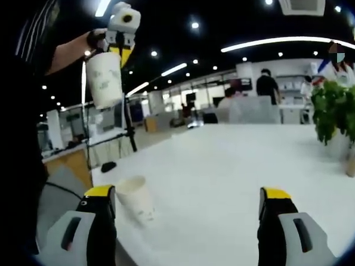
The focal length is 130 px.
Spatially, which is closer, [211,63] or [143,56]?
[143,56]

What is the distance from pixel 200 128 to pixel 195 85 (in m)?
5.05

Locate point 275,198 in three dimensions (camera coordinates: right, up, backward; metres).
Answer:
(0.071, -0.050, -0.063)

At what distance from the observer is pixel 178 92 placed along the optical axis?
227.74 inches

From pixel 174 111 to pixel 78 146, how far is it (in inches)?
181.70

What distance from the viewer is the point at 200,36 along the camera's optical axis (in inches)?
105.46

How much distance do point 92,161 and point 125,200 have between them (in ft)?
7.34

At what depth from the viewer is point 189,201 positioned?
11.62 inches

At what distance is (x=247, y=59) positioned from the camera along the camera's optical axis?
389.2cm

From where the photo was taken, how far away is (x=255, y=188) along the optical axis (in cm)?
27.0

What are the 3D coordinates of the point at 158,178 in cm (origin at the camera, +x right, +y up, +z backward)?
(-7.4, -16.7, -44.1)

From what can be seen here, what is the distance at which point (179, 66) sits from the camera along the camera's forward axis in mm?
4250

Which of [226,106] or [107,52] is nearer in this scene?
[107,52]

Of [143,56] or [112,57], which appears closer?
[112,57]

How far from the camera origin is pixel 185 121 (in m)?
5.84

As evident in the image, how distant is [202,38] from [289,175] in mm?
3750

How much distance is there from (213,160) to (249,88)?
9.568 feet

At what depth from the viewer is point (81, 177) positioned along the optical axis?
1456mm

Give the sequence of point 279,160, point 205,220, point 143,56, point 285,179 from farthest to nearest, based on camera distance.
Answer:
point 143,56 > point 279,160 > point 285,179 > point 205,220

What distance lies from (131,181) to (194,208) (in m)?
0.16

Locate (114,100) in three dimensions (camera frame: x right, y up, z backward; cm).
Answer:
(-10.1, 5.0, -18.0)

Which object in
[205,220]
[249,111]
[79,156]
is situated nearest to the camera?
[205,220]

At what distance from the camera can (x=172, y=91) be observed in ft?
18.95
